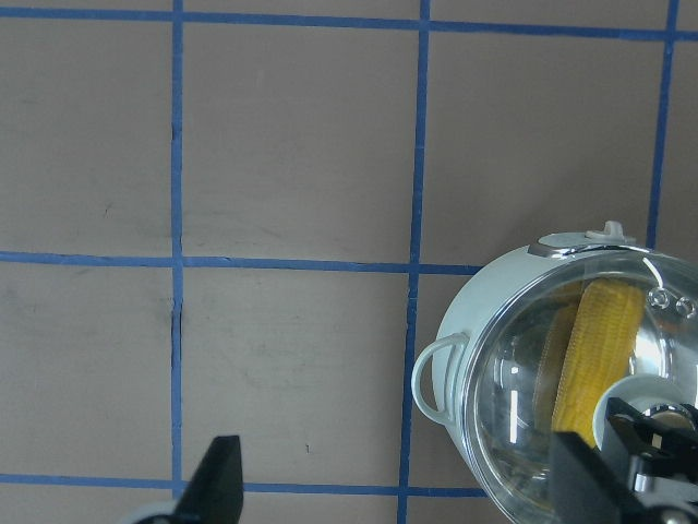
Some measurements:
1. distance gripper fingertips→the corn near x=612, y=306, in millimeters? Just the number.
338
